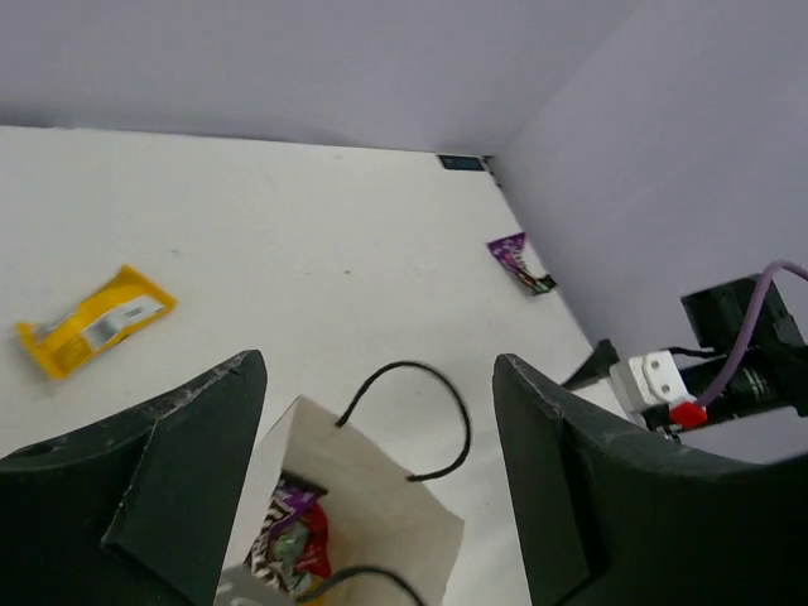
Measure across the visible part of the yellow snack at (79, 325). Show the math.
True size ≈ 11.9 cm
Endpoints: (32, 356), (149, 281)
Size in the image = √((149 - 32)² + (356 - 281)²) = 139 px
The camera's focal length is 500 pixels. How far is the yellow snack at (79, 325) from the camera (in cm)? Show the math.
Depth = focal length · true size / size in the image = 500 · 11.9 / 139 = 42.8 cm
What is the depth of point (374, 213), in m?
0.719
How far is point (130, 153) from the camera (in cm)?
56.7
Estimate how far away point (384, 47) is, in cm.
62.9
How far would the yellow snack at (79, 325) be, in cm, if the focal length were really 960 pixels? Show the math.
Depth = focal length · true size / size in the image = 960 · 11.9 / 139 = 82.2 cm
